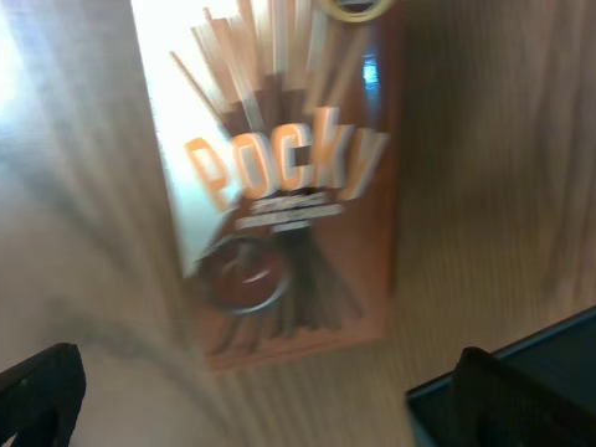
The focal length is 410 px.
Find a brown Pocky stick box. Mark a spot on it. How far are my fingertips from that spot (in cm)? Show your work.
Where the fingertips would meet: at (261, 366), depth ≈ 9.5 cm
Brown Pocky stick box: at (271, 70), depth ≈ 11.7 cm
Ahead = object depth - fingertip depth = 11.7 - 9.5 = 2.2 cm
Right of the fingertips ≈ 0.3 cm
Down from the fingertips ≈ -7.8 cm
Total distance = √(ahead² + right² + down²) = √(2.2² + 0.3² + (-7.8)²) = 8.1 cm
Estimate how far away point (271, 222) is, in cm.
13.6
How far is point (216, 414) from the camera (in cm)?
19.5
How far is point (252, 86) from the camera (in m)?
0.117
